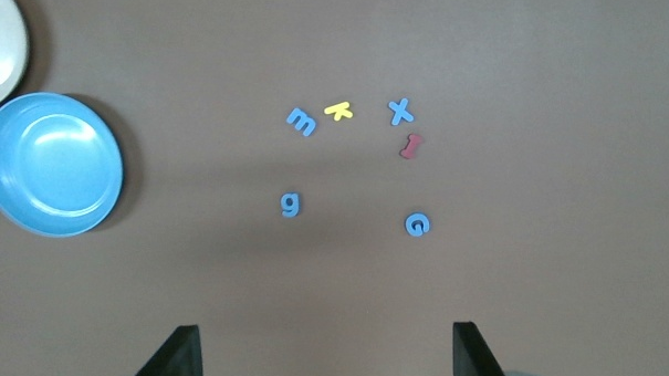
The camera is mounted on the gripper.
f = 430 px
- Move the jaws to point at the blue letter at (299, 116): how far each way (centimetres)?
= left: 6.1, up: 8.7
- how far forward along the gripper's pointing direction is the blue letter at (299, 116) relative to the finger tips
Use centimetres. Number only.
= 42.2
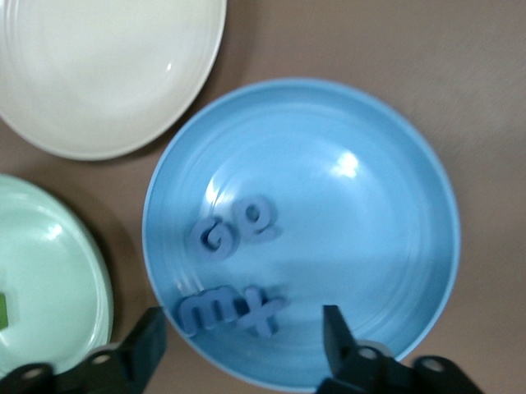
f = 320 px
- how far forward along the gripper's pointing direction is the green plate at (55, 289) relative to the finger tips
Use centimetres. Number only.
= 9.5
